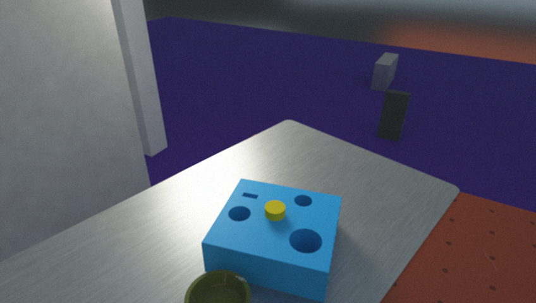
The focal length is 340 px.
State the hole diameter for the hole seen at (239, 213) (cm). ~2.6 cm
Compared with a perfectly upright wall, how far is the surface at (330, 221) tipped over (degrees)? ~90 deg
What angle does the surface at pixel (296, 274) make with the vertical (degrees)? ~0 deg
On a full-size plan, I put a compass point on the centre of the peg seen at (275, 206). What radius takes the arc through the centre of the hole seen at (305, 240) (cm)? ~5.1 cm
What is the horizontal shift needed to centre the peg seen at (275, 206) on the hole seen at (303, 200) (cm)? ~4.2 cm
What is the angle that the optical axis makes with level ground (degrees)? ~32 deg
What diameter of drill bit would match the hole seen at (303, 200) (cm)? ~2.2 cm
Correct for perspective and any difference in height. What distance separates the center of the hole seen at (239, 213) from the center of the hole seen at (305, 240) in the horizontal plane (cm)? ~8.3 cm
